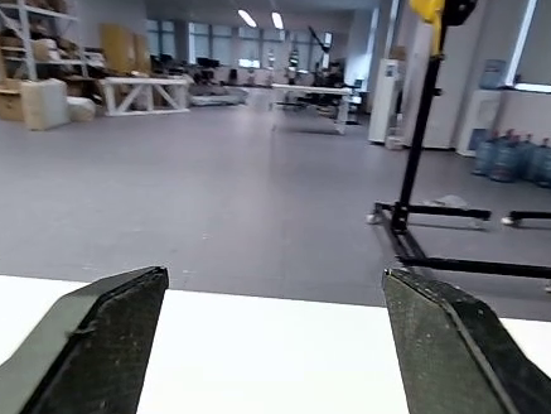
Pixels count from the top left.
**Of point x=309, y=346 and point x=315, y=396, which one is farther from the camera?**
point x=309, y=346

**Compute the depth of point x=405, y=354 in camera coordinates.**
0.084 m

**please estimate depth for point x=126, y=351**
0.072 m

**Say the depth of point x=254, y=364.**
0.355 m

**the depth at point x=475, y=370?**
0.056 m

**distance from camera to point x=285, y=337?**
0.394 m

